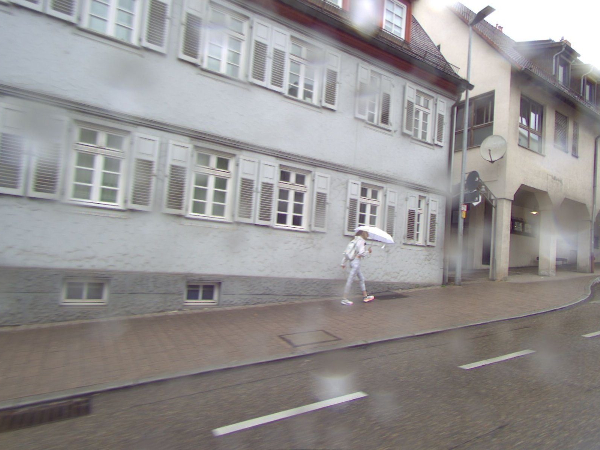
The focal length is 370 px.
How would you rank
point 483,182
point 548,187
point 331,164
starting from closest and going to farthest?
point 331,164 → point 483,182 → point 548,187

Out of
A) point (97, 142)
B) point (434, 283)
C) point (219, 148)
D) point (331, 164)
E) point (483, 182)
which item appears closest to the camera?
point (97, 142)

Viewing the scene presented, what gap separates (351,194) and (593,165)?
1466 cm

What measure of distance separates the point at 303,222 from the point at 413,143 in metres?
4.20

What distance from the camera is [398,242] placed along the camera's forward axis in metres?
10.3

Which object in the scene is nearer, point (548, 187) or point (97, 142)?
point (97, 142)

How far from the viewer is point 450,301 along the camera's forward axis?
8437mm

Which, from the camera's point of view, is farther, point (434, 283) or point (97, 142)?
point (434, 283)

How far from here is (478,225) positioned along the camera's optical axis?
17.3m

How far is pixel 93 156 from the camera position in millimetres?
6718

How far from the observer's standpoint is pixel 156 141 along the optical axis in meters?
7.10

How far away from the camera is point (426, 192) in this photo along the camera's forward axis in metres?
11.0

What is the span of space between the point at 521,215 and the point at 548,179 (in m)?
5.02

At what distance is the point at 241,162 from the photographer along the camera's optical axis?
7920 millimetres

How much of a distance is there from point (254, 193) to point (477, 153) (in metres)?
10.0

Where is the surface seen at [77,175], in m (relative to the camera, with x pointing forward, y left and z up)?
(6.73, 3.99, 0.85)

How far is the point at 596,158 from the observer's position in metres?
17.3

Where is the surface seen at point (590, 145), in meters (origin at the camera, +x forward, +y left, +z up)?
(16.71, -13.40, 3.52)

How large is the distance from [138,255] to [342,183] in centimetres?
500

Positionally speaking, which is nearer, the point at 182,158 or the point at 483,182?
the point at 182,158

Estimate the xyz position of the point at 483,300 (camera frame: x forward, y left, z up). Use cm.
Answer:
(863, -436, -171)

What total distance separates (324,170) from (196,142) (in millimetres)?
3123

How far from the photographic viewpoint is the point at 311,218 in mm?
8828
